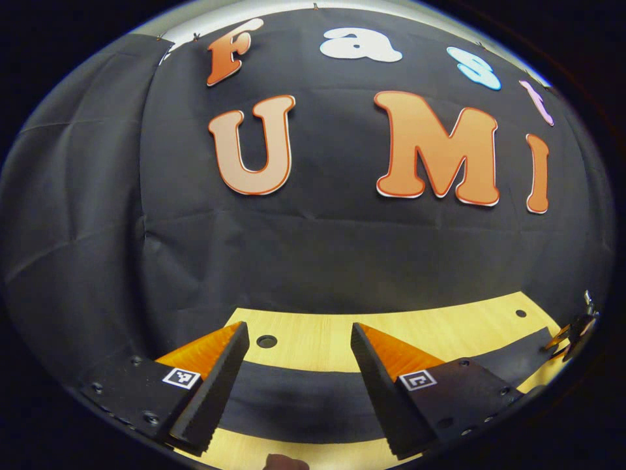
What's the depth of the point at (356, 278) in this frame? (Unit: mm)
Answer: 565 millimeters
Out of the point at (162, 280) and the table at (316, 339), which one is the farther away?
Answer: the point at (162, 280)
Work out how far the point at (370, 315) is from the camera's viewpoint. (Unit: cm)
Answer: 61 centimeters
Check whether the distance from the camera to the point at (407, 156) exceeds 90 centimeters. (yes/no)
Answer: no
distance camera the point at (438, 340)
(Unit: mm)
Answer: 435 millimeters
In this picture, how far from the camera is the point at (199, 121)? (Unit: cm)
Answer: 48 centimeters
